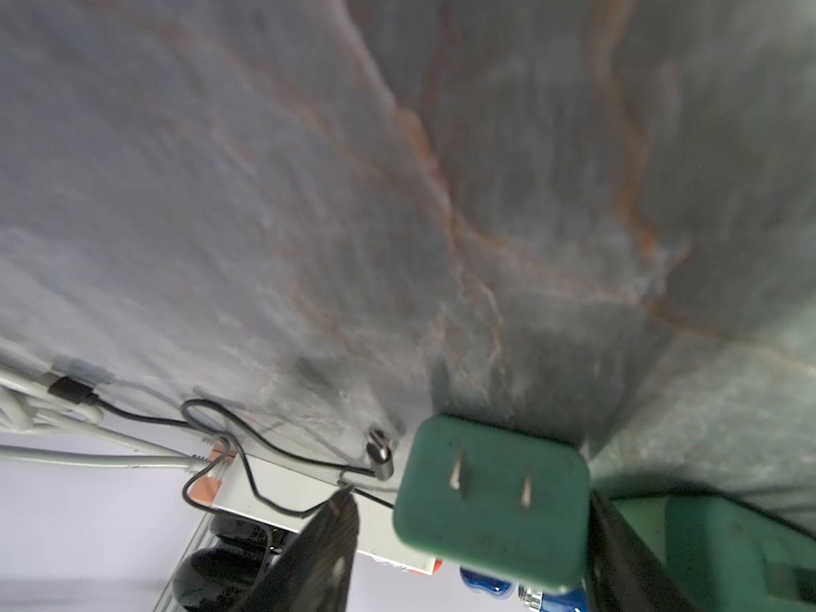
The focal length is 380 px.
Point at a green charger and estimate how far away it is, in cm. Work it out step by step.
Pixel: (496, 488)
Edge pixels: (404, 473), (587, 527)
Size in pixels = √((587 − 404)² + (527 − 473)²) = 191 px
Real size ≈ 4.1 cm
Depth = focal length × real size / size in pixels = 380 × 4.1 / 191 = 8.2 cm
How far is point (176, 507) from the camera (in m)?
0.687
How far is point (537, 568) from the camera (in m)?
0.076
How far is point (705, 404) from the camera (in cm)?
6.4
